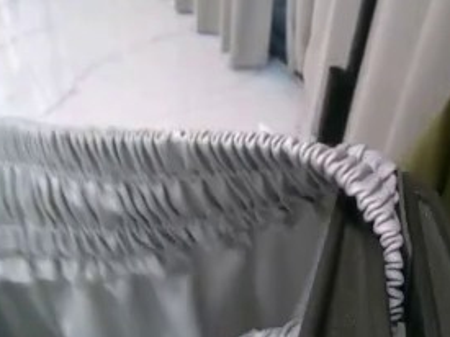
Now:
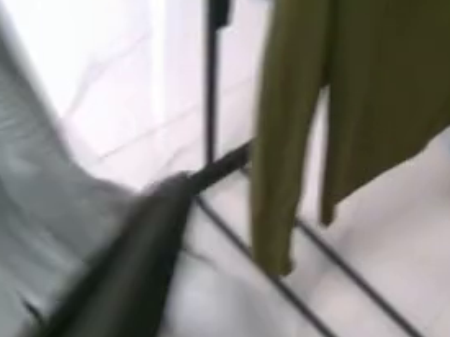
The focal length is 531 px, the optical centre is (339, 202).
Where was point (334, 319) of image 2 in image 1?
out of view
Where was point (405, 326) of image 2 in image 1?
out of view
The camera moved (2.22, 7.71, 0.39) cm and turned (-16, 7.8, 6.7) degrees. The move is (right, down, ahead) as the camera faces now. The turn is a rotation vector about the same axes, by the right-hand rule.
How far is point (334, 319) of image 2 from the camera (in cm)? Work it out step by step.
Match in image 1: out of view, so can't triangulate
Depth ~ 113.4 cm
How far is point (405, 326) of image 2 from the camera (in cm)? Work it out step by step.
Match in image 1: out of view, so can't triangulate
Depth ~ 116.0 cm
